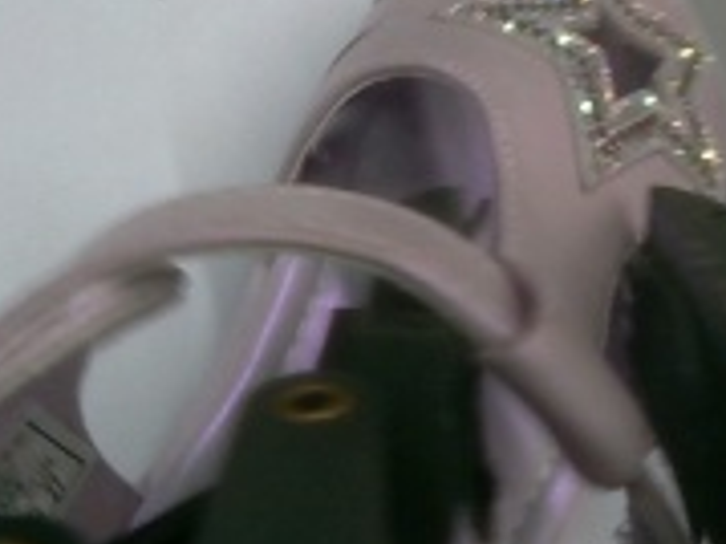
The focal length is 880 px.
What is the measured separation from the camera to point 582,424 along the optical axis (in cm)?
7.8

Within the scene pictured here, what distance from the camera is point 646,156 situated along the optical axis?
9.5 centimetres

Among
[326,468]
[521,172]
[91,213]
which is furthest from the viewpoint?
[91,213]

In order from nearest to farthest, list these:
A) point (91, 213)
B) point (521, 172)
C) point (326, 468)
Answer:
point (326, 468), point (521, 172), point (91, 213)

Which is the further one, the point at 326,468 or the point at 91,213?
the point at 91,213

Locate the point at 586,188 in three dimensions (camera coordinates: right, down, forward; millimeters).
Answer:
(23, -9, 90)

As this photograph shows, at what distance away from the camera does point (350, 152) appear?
109 mm

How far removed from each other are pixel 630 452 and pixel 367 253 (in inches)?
1.17

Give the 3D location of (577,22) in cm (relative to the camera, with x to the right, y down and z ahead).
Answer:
(2.6, -3.0, 10.1)

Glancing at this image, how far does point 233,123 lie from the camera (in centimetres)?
15.1

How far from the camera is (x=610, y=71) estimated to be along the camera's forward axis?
99 mm

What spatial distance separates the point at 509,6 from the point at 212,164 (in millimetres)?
63

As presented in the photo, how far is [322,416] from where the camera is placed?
0.222 ft

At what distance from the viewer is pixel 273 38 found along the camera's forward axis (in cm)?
15.9

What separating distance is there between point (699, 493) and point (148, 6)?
122 millimetres

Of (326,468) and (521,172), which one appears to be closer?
(326,468)

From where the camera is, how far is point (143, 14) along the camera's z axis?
15.3 cm

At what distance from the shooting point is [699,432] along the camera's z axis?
73mm

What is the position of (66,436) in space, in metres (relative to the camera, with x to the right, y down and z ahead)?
(-0.031, 0.018, 0.102)

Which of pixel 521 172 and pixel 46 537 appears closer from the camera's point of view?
pixel 46 537

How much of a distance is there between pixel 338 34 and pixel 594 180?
0.281 ft

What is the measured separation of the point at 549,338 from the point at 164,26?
103mm
